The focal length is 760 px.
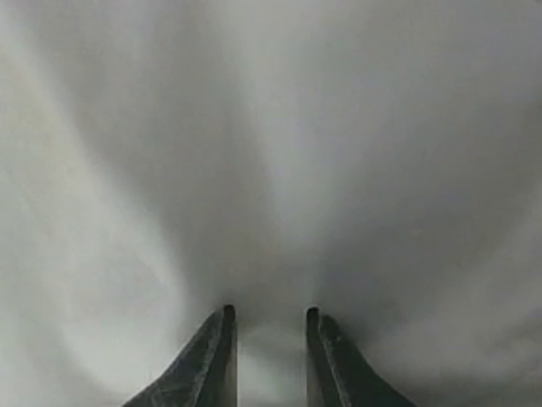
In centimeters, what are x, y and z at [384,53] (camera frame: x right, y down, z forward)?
(1.9, -2.5, 12.7)

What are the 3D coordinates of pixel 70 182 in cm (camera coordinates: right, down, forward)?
(-4.5, -0.5, 16.9)

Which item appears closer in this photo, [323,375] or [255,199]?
[323,375]

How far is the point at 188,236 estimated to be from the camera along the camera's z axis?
157 millimetres

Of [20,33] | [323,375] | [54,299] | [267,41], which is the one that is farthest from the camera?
[54,299]

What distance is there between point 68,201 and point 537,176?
10.2 cm

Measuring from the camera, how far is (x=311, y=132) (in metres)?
0.138

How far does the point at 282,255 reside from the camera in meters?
0.148

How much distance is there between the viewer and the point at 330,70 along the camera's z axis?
13.2 cm

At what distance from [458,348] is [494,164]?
0.111 ft

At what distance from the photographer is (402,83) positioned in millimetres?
127

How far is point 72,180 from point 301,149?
0.189 ft

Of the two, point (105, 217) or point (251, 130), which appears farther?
point (105, 217)

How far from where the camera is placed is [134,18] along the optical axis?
148 millimetres

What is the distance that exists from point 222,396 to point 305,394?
0.199 ft

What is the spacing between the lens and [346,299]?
5.69 inches

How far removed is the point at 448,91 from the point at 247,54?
38mm

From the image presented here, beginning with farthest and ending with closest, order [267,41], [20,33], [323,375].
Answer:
[20,33]
[267,41]
[323,375]

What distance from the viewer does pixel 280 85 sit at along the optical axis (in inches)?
5.42

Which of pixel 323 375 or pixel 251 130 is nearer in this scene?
pixel 323 375

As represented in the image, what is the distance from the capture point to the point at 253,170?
0.479 ft

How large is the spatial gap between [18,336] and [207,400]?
11.3 centimetres

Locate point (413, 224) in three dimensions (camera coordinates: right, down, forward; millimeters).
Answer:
(25, 4, 134)
